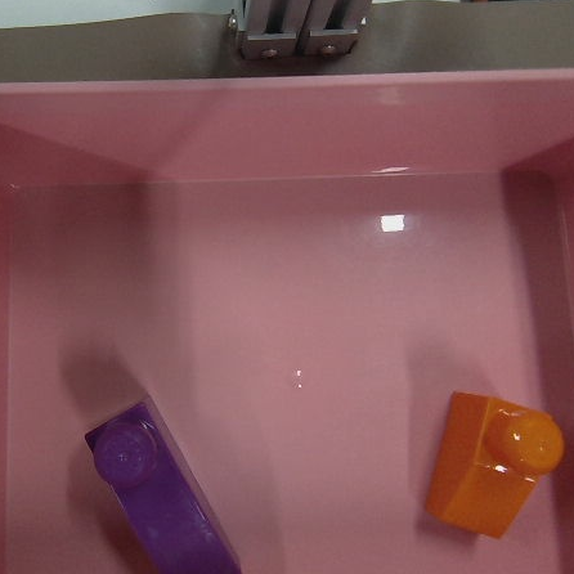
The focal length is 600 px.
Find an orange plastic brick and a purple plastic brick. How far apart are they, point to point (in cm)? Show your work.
Orange plastic brick: pixel (492, 465), depth ≈ 27.3 cm
Purple plastic brick: pixel (161, 496), depth ≈ 27.0 cm
Difference in the image plane ≈ 15.1 cm
Depth difference = 27.3 - 27.0 = 0.3 cm
Distance = √(difference in the image plane² + depth difference²) = √(15.1² + 0.3²) = 15.1 cm
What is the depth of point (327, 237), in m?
0.329
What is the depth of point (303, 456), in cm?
31.0
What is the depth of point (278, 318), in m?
0.322
